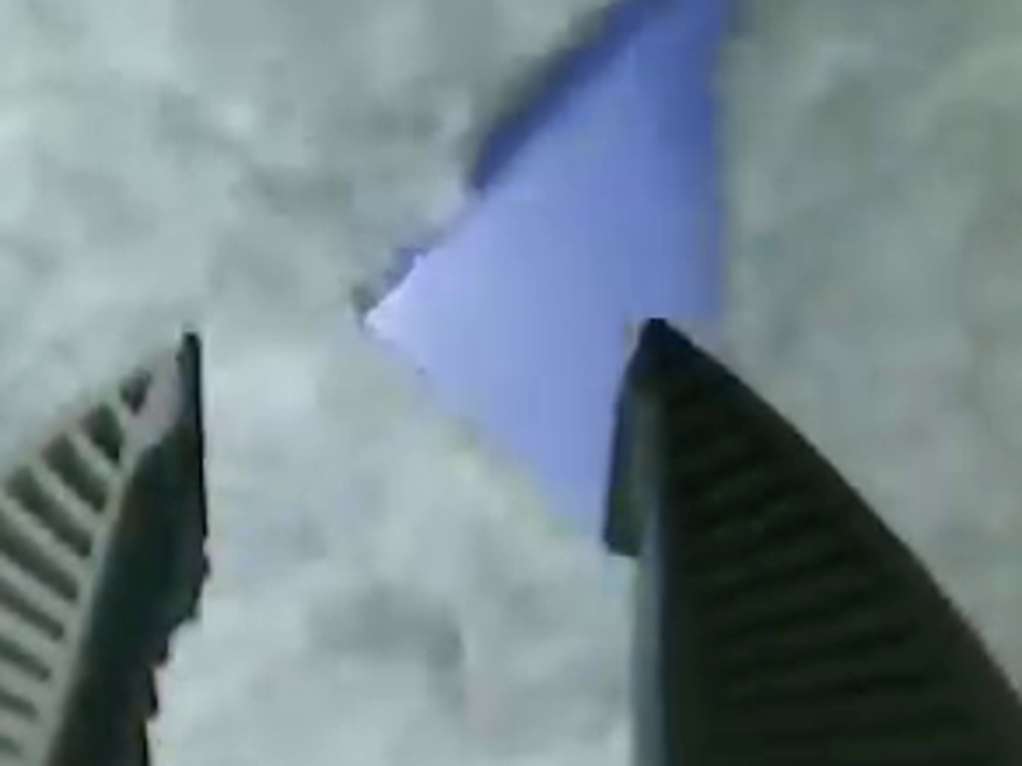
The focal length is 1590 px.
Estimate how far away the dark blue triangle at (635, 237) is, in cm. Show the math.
True size ≈ 2.7 cm
Endpoints: (490, 131), (719, 298)
Size in pixels = √((719 − 490)² + (298 − 131)²) = 283 px
Distance = focal length × true size / size in pixels = 1590 × 2.7 / 283 = 15.2 cm
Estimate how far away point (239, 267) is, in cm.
15.3
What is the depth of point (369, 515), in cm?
16.5
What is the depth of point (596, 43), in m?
0.138
